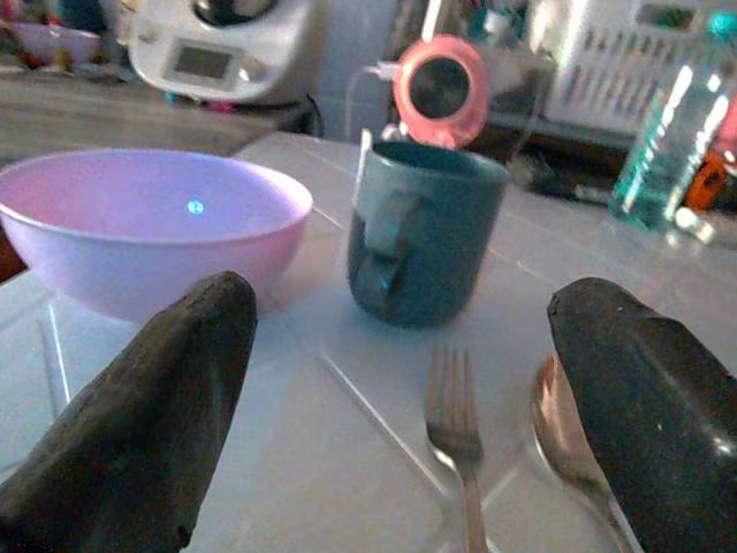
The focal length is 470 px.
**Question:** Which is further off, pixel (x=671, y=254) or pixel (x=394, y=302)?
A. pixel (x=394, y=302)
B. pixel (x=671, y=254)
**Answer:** B

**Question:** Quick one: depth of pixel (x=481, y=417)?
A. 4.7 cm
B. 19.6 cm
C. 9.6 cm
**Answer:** B

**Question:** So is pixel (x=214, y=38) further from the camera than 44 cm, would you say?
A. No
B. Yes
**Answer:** B

